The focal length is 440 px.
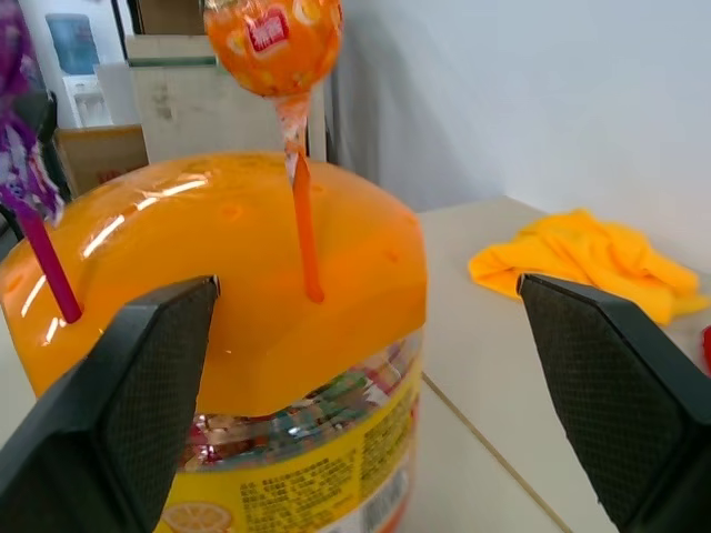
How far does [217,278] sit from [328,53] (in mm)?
57

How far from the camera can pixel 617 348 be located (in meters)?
0.07

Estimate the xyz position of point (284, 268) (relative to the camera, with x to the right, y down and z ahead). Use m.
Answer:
(-0.017, 0.001, 0.114)

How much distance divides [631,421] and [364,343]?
0.07m

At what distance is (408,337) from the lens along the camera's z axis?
140mm

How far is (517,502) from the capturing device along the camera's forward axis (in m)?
0.27

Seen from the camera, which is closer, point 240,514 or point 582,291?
point 582,291

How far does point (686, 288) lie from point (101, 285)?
1.794ft

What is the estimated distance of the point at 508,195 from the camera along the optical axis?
825mm

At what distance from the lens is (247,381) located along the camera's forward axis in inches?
4.39

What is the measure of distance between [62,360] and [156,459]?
0.05 m

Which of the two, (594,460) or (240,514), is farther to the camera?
(240,514)

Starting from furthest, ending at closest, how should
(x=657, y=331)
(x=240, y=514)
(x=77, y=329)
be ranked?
(x=240, y=514) > (x=77, y=329) > (x=657, y=331)

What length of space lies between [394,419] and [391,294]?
5.1cm

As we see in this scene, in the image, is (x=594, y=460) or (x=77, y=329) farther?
(x=77, y=329)

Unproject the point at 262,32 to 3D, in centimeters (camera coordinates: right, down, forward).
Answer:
(-1.8, -4.8, 9.0)

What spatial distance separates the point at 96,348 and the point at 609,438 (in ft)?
0.27

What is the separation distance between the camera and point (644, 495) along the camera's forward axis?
0.06 metres

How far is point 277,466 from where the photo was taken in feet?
0.44

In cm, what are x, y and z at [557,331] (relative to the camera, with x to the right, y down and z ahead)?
(4.1, 1.3, 8.7)

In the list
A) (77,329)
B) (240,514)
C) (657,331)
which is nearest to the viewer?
(657,331)

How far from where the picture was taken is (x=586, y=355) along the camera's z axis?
0.248ft

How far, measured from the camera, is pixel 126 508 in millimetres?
61
